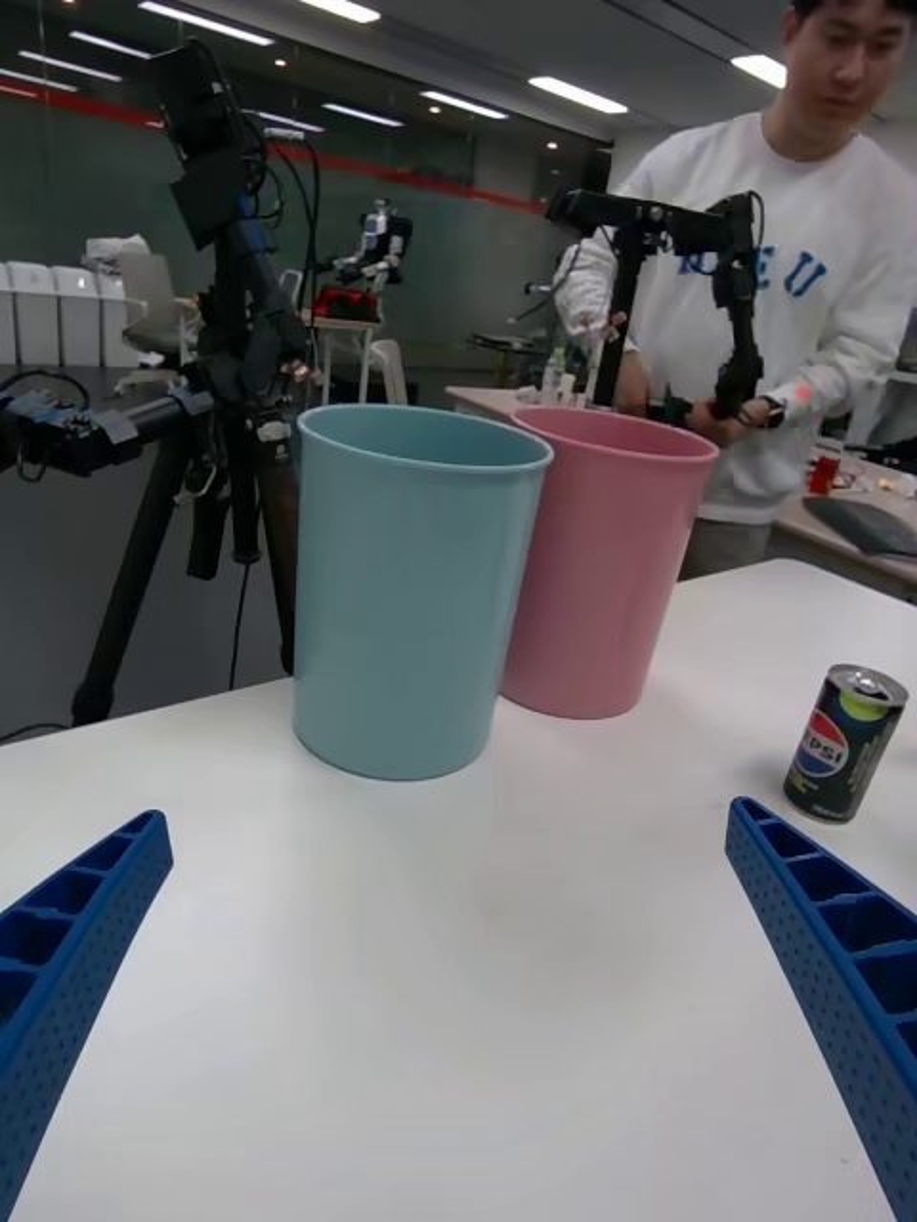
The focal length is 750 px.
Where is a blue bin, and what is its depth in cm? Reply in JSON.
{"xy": [411, 558], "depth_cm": 40.1}
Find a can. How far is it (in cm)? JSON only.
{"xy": [854, 718], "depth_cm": 47.9}
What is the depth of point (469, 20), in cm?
402.6
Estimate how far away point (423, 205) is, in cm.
483.7
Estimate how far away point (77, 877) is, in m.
0.123
